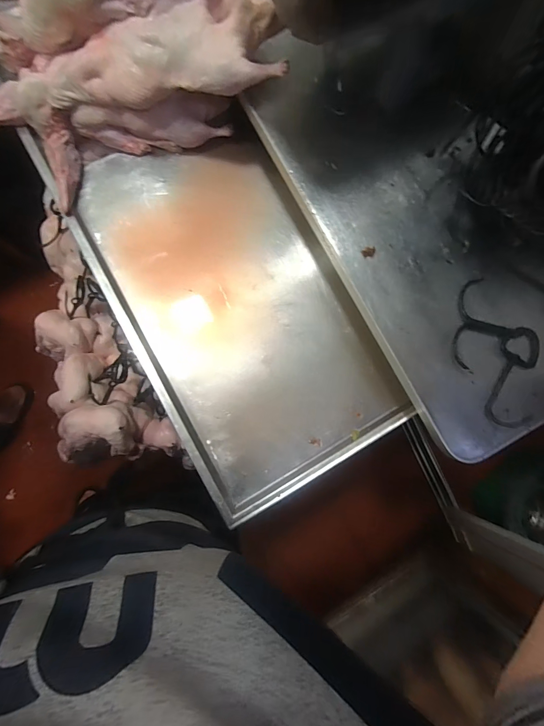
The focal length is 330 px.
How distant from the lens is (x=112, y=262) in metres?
0.589

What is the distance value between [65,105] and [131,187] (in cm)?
14.1

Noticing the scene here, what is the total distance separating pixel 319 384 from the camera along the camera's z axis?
2.000 feet

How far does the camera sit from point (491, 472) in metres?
1.265

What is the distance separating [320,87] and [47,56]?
0.461m

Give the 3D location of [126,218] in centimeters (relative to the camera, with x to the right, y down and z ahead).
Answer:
(-26.6, -26.3, 60.9)

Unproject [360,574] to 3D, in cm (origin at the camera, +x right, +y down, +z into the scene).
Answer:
(30.7, 73.8, 116.2)

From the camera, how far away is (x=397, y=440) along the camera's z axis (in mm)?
1327

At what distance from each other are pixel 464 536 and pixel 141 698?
4.786ft

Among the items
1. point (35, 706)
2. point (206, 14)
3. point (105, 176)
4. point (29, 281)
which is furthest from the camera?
point (29, 281)

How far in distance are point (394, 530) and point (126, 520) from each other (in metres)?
1.121

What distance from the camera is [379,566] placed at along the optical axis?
118.4 centimetres

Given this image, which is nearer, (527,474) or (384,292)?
(384,292)

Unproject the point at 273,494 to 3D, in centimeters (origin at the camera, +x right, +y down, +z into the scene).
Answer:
(0.3, 22.0, 55.6)

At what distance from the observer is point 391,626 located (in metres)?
1.046

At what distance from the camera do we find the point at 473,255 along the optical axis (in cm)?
54.0

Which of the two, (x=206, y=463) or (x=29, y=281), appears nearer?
(x=206, y=463)

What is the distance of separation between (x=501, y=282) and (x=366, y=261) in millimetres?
218

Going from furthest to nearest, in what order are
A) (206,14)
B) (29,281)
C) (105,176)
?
(29,281), (105,176), (206,14)

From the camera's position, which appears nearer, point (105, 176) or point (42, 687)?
point (42, 687)

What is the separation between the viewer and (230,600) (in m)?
0.212

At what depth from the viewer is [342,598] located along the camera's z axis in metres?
1.115

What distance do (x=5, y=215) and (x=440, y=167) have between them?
1.337m
